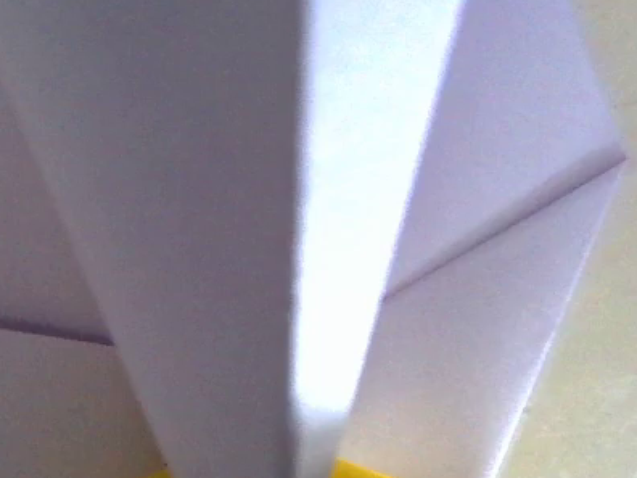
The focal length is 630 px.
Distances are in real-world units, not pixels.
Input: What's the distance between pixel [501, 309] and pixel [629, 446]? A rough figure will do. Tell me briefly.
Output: Close to 34 millimetres.
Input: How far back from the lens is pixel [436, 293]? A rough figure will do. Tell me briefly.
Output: Looks like 89 millimetres.
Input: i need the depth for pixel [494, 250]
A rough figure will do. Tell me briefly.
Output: Somewhere near 87 millimetres.
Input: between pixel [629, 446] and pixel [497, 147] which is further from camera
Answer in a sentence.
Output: Pixel [629, 446] is more distant.
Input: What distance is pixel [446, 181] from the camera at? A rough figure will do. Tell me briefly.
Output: About 82 millimetres from the camera.
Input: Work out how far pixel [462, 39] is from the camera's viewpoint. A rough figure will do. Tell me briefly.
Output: 76 millimetres, roughly.
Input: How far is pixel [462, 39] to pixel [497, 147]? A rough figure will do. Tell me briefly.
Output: Best guess: 14 millimetres.
